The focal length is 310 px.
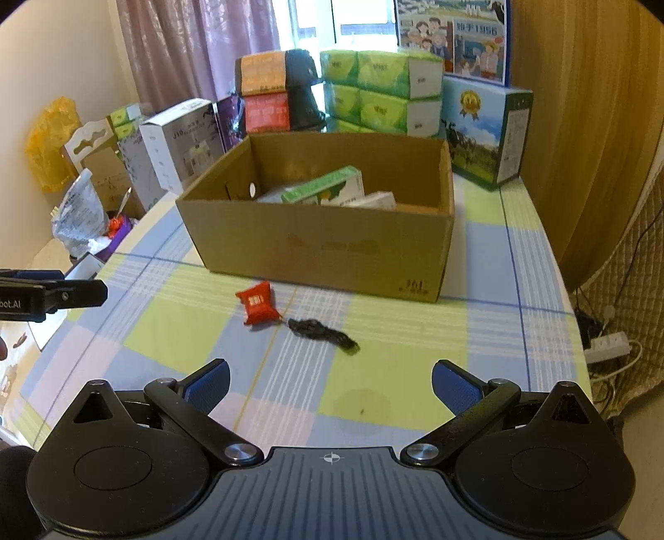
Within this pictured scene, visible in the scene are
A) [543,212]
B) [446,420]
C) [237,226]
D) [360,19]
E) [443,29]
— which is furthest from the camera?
[360,19]

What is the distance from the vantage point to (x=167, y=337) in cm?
37.6

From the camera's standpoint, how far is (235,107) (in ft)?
2.106

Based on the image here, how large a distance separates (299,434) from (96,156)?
1351 mm

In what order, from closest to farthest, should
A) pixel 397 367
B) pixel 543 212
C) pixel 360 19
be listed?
pixel 397 367, pixel 543 212, pixel 360 19

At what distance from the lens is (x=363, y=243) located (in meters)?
0.333

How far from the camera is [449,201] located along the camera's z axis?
301mm

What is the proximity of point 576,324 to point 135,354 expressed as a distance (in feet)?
1.980

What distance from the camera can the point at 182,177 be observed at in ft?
1.946

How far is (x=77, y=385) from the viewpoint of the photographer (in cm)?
32.2

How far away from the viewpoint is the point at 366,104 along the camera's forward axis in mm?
531

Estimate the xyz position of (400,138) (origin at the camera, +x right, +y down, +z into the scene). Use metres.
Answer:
(0.106, -0.226, 0.433)

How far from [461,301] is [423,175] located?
0.221m

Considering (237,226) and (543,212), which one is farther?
(543,212)

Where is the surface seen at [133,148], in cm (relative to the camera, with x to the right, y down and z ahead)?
(-83.8, -57.9, 102.2)

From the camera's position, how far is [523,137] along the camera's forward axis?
0.493 metres

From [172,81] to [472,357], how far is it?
2.016m

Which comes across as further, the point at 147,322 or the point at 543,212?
the point at 543,212

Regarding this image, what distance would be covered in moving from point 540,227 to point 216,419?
58.0cm

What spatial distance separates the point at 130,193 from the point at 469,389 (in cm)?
139.4

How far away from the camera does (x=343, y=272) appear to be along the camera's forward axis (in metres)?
0.377

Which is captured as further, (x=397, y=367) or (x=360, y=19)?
(x=360, y=19)

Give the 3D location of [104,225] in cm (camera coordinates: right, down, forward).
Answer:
(-94.7, -25.3, 102.4)
